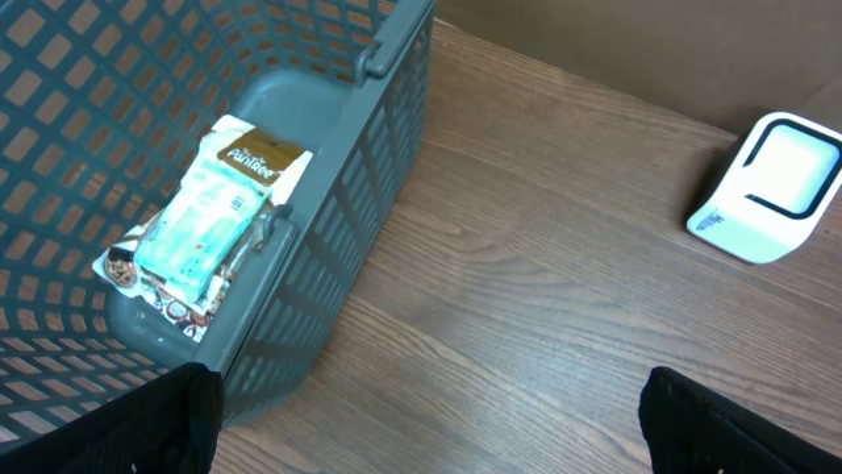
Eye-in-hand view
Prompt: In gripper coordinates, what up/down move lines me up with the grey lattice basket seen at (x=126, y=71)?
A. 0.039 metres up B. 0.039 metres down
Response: A

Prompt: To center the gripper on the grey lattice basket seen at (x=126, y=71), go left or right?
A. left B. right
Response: A

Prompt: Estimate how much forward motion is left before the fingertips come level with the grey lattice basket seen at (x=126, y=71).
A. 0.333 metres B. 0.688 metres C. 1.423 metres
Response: A

